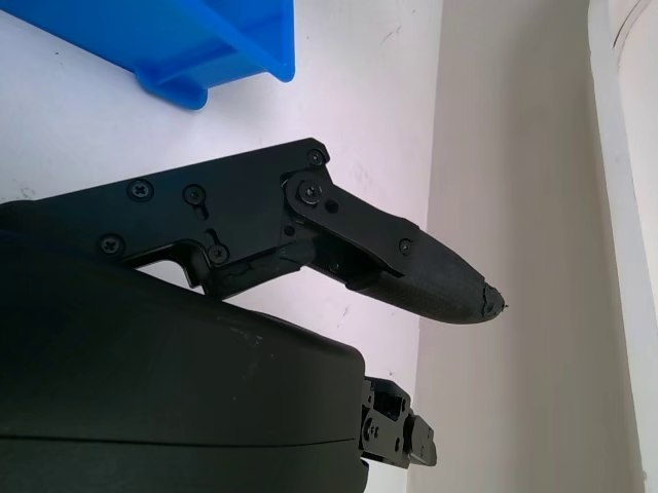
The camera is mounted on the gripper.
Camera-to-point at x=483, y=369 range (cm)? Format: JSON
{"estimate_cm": 47.4}
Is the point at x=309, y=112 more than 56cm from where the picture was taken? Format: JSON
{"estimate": false}
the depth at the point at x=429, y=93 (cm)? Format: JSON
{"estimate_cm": 62.1}
